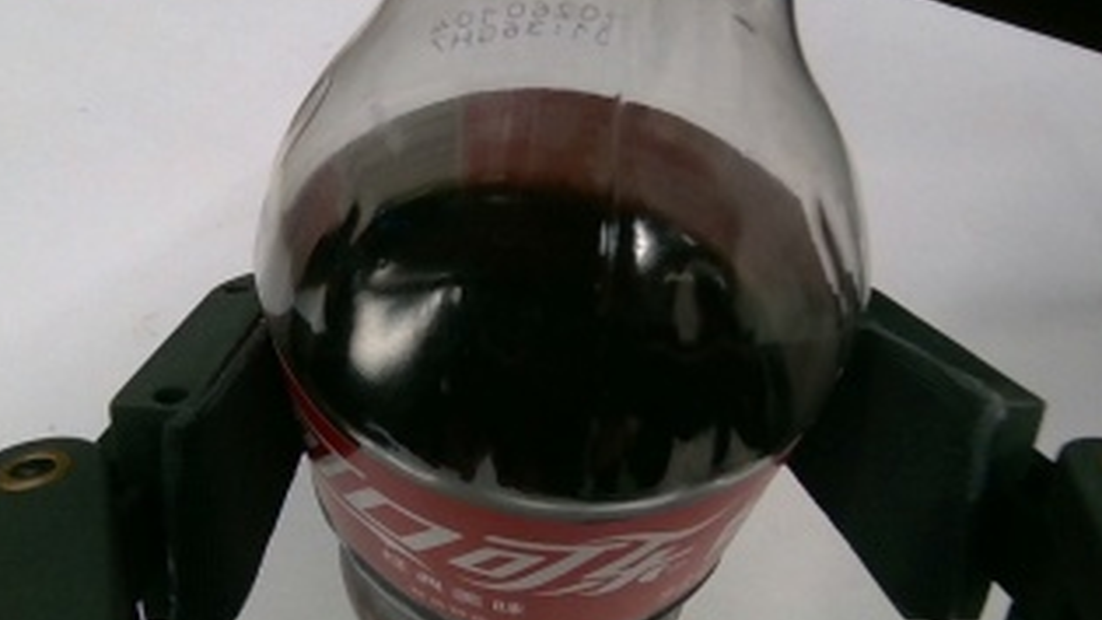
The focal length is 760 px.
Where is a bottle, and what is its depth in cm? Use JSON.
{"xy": [561, 239], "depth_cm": 6.9}
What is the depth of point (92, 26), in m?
0.340
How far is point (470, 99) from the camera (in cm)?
7.1
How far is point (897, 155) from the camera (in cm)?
31.2
